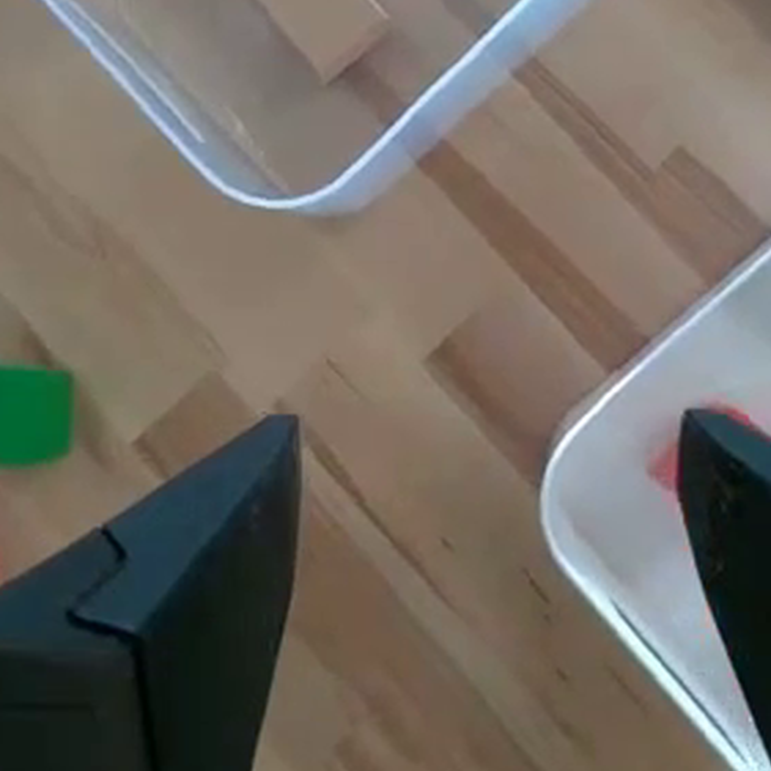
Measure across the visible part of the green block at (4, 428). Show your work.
Real size ≈ 3.0 cm
Edges: (4, 366), (4, 465)
Apparent size = 465 − 366 = 99 px
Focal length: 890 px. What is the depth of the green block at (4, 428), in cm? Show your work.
Depth = focal length × real size / apparent size = 890 × 3.0 / 99 = 27.0 cm
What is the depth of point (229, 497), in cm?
8.1
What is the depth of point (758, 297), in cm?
29.1
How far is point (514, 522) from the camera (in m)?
0.291
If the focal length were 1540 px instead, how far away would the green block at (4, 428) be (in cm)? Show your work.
Depth = focal length × real size / apparent size = 1540 × 3.0 / 99 = 46.7 cm
